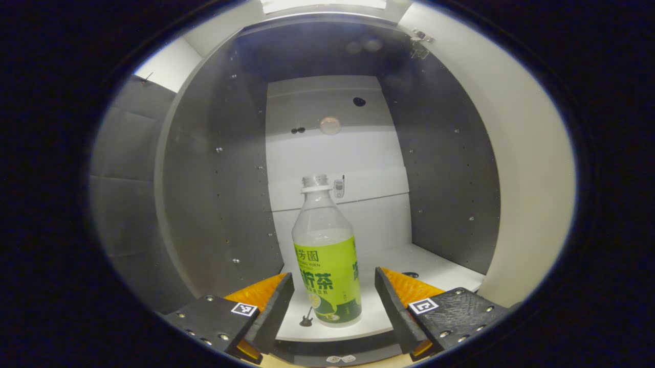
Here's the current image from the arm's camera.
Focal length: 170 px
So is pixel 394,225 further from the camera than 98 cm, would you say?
nope

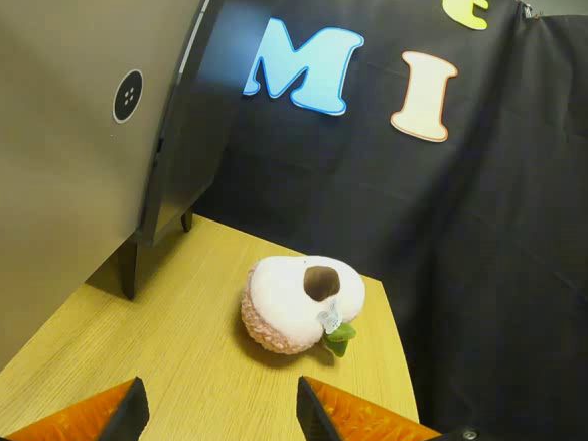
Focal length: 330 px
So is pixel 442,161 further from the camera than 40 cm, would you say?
yep

